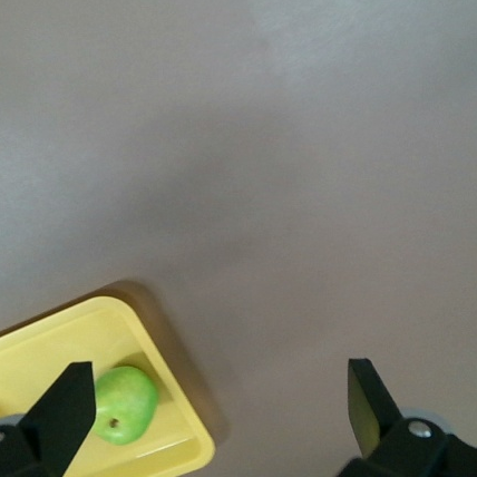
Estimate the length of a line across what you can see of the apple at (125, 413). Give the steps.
Actual size ≈ 8.5 cm
Edge pixels: (124, 445), (128, 366)
Apparent size = √((128 - 124)² + (445 - 366)²) = 79 px
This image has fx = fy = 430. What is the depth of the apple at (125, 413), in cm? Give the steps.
Distance from the camera = focal length · actual size / apparent size = 430 · 8.5 / 79 = 46.3 cm
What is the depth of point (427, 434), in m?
0.101
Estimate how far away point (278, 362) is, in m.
0.530
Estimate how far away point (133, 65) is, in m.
0.425
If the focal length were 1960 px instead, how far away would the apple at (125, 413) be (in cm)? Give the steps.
Distance from the camera = focal length · actual size / apparent size = 1960 · 8.5 / 79 = 210.9 cm
